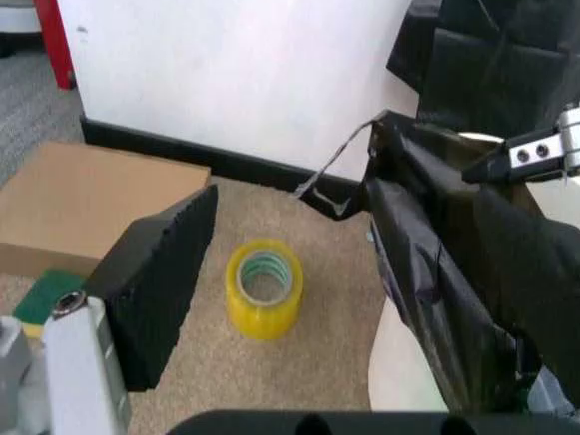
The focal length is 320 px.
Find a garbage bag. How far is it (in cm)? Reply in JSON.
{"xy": [504, 40], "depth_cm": 44.1}
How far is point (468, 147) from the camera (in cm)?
26.1
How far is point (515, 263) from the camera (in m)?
0.095
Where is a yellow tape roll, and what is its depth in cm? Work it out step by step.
Location: (261, 319)
Edges: (226, 289), (301, 289)
Span in the image = 301 - 226 = 75 px
Actual span ≈ 11.4 cm
Depth = focal length × actual span / span in the image = 320 × 11.4 / 75 = 48.6 cm
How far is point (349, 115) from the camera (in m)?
0.550
